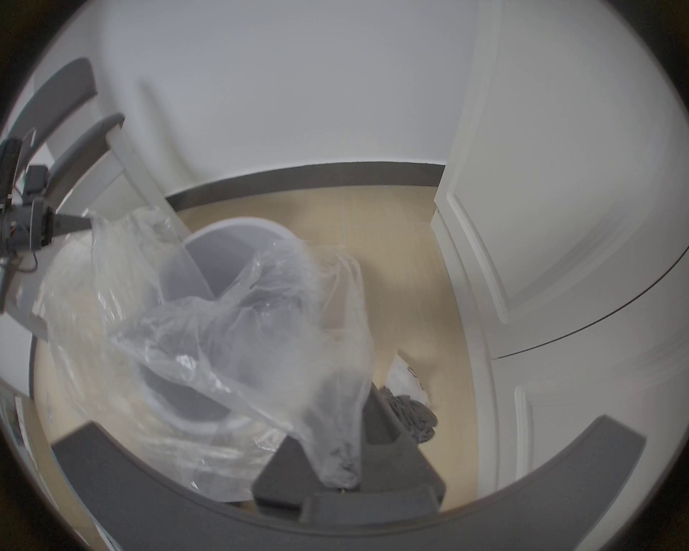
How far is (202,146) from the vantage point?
0.44m

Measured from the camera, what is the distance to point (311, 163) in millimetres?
546

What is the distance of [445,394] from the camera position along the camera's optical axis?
29.4 centimetres

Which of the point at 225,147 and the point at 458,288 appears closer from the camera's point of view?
the point at 458,288

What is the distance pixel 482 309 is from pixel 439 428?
0.765ft

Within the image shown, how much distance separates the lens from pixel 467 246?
316 mm

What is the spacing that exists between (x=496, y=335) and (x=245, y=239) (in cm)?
39.1

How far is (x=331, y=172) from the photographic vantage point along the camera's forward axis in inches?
22.52

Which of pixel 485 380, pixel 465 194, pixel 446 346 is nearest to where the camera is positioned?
pixel 485 380

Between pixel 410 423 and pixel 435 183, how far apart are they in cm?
70.9

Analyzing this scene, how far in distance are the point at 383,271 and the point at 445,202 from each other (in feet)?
0.72

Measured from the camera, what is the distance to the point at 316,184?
2.002 ft

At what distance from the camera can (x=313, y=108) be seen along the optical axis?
396 millimetres

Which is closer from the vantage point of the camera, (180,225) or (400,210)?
(180,225)

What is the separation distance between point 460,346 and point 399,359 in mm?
146

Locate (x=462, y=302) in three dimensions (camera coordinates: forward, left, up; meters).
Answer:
(0.362, -0.256, -0.058)

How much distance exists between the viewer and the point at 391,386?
27.1 centimetres

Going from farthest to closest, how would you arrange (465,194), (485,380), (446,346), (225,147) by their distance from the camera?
(225,147)
(446,346)
(465,194)
(485,380)

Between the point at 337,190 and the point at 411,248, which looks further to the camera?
the point at 337,190

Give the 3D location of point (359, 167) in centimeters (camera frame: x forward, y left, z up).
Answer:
(56.0, -4.8, 36.0)

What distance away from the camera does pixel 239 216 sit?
57.2 cm

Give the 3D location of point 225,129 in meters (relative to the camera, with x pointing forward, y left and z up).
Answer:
(0.409, 0.362, 0.447)

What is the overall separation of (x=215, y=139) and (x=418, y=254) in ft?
2.34
